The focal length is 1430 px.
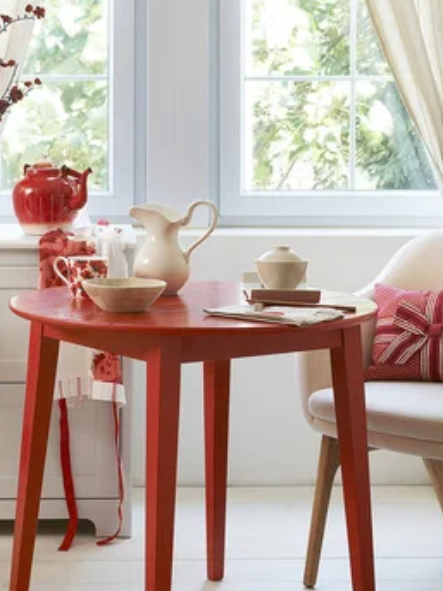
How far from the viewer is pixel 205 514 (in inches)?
133

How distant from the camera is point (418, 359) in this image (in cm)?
328

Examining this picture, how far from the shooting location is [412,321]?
3.30 metres

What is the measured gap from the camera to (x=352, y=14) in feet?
13.2

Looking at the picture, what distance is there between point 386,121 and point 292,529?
123cm

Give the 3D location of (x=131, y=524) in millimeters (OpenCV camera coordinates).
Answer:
(-223, 569, 3565)

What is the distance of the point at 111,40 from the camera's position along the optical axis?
3968 millimetres

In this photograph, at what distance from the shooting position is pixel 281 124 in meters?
4.06

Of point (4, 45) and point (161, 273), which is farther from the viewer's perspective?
point (4, 45)

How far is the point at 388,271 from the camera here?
3.52 meters

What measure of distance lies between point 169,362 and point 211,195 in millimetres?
1552

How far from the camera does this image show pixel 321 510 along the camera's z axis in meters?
3.15

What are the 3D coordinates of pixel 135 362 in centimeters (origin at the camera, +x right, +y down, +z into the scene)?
(-23, 18, 390)

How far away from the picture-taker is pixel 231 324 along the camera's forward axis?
102 inches

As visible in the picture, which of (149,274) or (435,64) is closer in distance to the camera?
(149,274)

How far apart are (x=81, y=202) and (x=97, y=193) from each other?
514 millimetres

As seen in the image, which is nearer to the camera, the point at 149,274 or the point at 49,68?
the point at 149,274

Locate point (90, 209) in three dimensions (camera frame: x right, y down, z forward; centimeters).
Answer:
(-37, -24, 401)

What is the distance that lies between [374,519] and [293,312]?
114 centimetres

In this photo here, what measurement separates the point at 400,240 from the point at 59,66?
1067 millimetres

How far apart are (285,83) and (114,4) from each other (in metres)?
0.53
